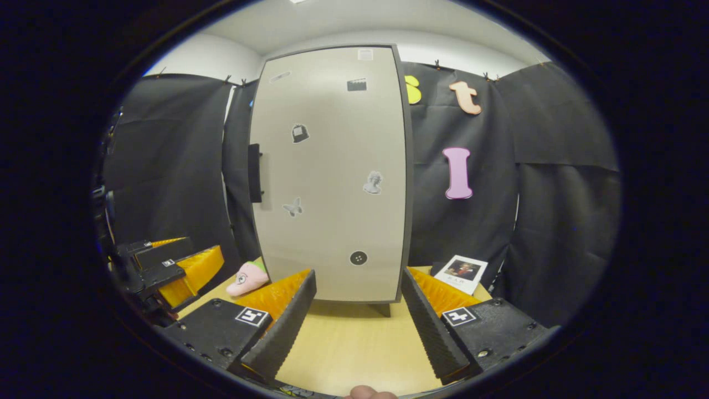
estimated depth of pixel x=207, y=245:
89.0 cm
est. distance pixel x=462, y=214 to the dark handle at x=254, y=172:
96.1 cm
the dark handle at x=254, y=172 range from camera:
34.6 cm
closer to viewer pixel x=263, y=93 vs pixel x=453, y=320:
pixel x=453, y=320
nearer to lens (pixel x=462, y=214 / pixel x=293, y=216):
pixel x=293, y=216
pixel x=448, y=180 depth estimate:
85.1 cm
